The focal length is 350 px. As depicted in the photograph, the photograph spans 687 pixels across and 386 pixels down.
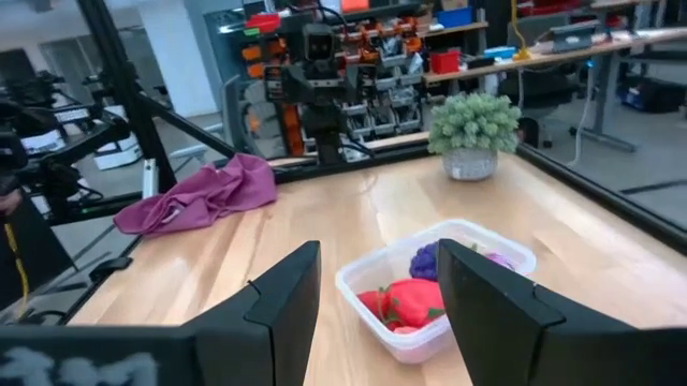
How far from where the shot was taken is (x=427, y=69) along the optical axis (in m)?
2.374

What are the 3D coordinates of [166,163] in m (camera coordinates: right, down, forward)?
(-0.376, -0.066, 0.729)

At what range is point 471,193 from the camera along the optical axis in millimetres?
572

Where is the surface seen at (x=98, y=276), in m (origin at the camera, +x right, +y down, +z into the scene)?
(-0.388, 0.128, 0.540)

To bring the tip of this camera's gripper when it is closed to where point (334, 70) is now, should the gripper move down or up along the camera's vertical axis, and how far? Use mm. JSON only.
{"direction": "up", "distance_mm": 222}

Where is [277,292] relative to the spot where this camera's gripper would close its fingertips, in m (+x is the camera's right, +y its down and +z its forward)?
(-0.024, 0.001, -0.039)

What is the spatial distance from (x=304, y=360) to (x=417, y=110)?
244.5 cm

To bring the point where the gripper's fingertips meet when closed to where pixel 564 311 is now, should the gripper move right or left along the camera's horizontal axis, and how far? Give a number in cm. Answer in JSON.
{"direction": "right", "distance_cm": 2.9}

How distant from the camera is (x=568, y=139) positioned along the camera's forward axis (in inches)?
115.94

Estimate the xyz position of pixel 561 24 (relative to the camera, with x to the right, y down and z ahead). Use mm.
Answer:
(1673, -1317, 2641)

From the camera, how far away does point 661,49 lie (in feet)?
9.894

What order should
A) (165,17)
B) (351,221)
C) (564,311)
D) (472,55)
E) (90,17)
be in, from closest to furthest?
(564,311) → (351,221) → (90,17) → (472,55) → (165,17)

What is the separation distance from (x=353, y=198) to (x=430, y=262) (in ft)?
0.992

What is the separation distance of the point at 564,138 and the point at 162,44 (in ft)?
15.838

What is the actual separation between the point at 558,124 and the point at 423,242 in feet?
11.189

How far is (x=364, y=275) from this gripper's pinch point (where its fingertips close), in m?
0.265

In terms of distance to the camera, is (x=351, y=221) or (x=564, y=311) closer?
(x=564, y=311)

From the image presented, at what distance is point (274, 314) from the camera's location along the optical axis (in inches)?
2.42

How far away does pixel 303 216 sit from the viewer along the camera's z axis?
602 millimetres

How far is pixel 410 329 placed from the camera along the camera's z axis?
30.4 centimetres

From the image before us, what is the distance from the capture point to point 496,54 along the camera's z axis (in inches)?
93.53

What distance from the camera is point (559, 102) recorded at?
2.821 m

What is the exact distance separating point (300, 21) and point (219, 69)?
473.3cm

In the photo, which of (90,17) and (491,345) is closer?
(491,345)

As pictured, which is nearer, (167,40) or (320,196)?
(320,196)

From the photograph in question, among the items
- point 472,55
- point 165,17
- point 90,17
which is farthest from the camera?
point 165,17

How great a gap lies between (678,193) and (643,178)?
0.235 m
